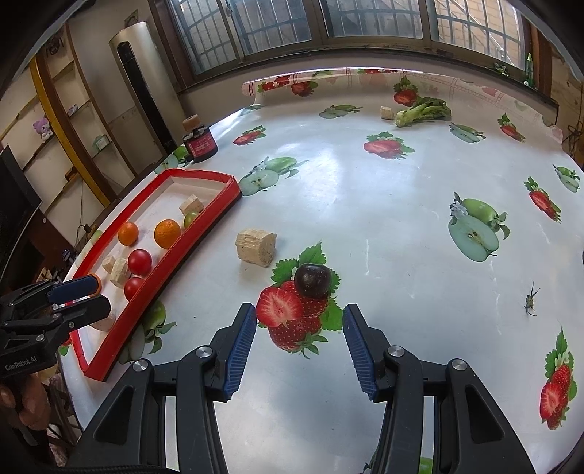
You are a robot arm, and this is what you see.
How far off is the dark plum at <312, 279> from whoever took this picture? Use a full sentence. The estimated depth of the dark plum at <312, 279> from the camera is 6 inches.
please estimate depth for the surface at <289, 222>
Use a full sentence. The surface at <289, 222> lies at roughly 9 inches from the camera.
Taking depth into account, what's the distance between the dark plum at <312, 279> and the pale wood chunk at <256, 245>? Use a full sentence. The Euclidean distance from the dark plum at <312, 279> to the pale wood chunk at <256, 245> measures 2 inches.
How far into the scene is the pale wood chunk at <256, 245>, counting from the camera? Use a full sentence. Along the camera's viewing axis, the pale wood chunk at <256, 245> is 7 inches out.
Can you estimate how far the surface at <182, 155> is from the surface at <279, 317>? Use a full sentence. The real-world distance between the surface at <279, 317> and the surface at <182, 155> is approximately 17 inches.
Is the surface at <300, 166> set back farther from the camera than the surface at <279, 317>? yes
